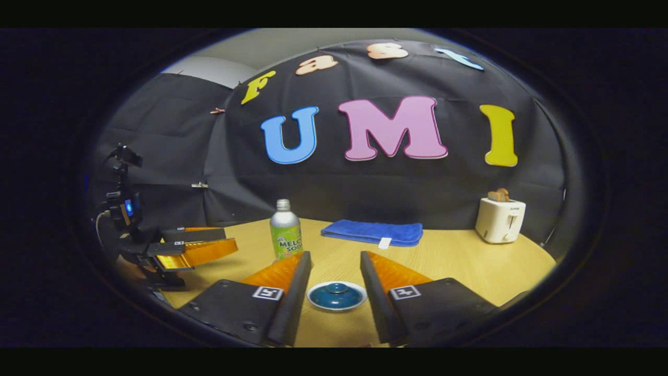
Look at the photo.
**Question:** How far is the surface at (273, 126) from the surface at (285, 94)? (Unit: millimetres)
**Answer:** 198 millimeters

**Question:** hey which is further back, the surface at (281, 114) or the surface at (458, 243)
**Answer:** the surface at (281, 114)

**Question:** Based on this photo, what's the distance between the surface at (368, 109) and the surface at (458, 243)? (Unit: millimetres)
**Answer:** 573 millimeters

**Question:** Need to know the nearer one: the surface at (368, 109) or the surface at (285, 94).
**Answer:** the surface at (368, 109)

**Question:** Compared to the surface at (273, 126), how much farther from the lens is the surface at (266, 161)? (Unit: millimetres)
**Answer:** 110 millimeters

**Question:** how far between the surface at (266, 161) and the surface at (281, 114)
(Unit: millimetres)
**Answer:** 290 millimeters

